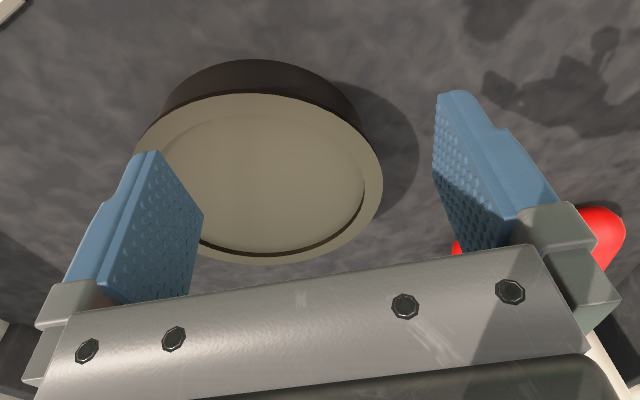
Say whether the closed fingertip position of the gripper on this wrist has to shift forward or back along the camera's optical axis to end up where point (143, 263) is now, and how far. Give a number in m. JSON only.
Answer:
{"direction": "back", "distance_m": 0.029}

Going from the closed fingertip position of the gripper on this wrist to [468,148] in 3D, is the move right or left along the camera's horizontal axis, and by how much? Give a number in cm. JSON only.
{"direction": "right", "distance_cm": 4.5}

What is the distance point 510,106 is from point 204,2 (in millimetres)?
464

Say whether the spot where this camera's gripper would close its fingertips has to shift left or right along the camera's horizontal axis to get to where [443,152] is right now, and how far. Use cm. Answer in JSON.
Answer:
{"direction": "right", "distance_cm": 4.6}

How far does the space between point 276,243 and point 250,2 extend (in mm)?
378

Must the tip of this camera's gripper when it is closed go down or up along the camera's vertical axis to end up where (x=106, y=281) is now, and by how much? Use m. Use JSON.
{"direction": "down", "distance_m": 0.034}

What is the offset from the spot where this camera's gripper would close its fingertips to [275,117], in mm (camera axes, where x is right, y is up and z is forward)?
(-49, 87, 299)

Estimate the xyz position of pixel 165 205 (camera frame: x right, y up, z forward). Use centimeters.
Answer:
(-5.2, -0.2, 11.9)

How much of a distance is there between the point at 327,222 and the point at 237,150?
0.674 feet

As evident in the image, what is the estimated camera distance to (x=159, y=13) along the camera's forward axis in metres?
0.42

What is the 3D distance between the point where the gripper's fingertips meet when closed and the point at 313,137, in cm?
33.2

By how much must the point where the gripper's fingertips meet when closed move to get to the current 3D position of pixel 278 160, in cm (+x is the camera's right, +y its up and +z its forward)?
(-5.1, 4.0, 35.1)

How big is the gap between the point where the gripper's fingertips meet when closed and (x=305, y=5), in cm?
36.3

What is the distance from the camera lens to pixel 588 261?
0.07m

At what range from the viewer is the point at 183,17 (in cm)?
42.1

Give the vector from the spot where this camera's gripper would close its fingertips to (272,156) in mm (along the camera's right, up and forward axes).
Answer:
(-59, 45, 345)

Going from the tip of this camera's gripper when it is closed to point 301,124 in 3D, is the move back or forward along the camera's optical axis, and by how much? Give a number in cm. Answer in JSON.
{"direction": "forward", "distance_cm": 30.9}

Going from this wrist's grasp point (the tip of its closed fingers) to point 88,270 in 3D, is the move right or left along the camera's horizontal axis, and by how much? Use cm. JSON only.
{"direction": "left", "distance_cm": 5.3}

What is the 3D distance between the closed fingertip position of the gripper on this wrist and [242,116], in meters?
0.32

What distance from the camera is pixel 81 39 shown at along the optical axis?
1.416ft
